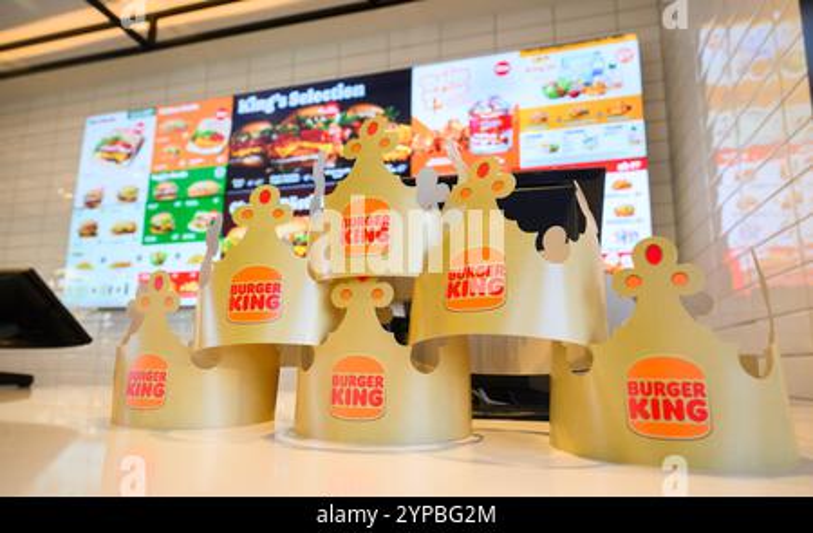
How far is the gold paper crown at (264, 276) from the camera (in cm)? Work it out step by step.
Endpoints: (263, 185), (263, 344)
Physical size ≈ 18.6 cm
Apparent size = 344 − 185 = 159 px
Focal length ≈ 550 px
Depth = focal length × physical size / apparent size = 550 × 18.6 / 159 = 64.3 cm
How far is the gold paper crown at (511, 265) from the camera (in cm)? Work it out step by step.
Endpoints: (412, 296), (605, 295)
Physical size ≈ 19.8 cm
Apparent size = √((605 − 412)² + (296 − 295)²) = 193 px
Depth = focal length × physical size / apparent size = 550 × 19.8 / 193 = 56.4 cm
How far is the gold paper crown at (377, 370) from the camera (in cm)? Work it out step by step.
Endpoints: (297, 371), (470, 371)
Physical size ≈ 18.5 cm
Apparent size = 470 − 297 = 173 px
Depth = focal length × physical size / apparent size = 550 × 18.5 / 173 = 58.8 cm
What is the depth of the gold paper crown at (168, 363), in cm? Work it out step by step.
Endpoints: (115, 350), (279, 351)
Physical size ≈ 20.8 cm
Apparent size = √((279 − 115)² + (351 − 350)²) = 164 px
Depth = focal length × physical size / apparent size = 550 × 20.8 / 164 = 69.8 cm
